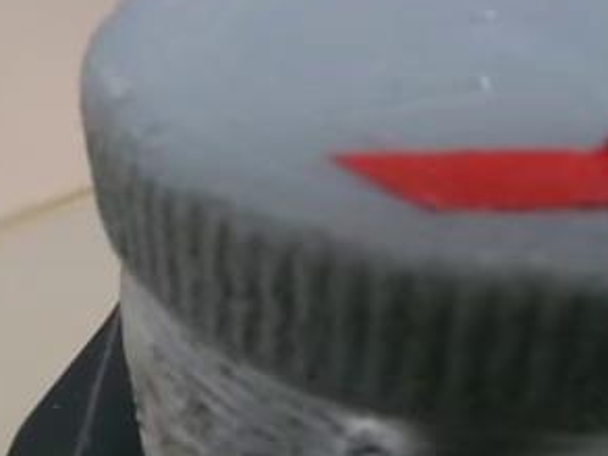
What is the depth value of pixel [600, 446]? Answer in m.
0.061 meters
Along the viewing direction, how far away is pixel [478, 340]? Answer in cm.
5.6 centimeters
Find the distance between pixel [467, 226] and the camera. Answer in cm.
5.5 centimeters
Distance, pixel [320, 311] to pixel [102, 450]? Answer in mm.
21 millimeters
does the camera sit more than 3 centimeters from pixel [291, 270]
yes
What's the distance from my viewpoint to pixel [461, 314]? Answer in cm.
5.5 centimeters
